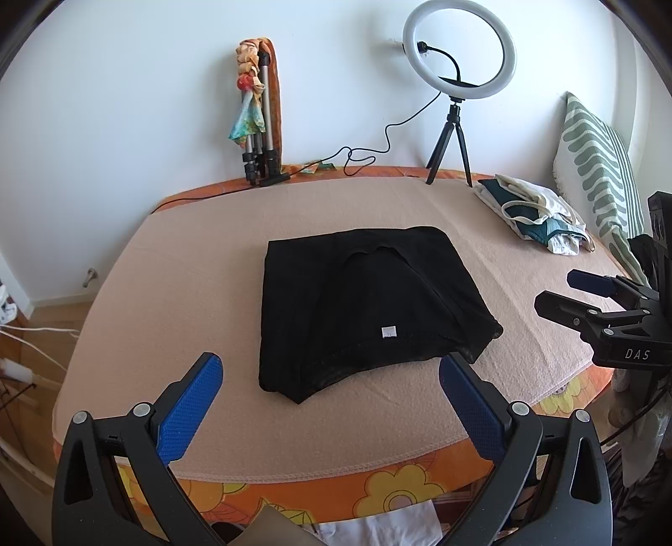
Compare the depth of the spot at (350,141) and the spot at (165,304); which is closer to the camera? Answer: spot at (165,304)
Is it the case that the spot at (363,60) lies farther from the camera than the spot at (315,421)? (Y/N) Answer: Y
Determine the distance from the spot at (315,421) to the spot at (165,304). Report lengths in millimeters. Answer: 240
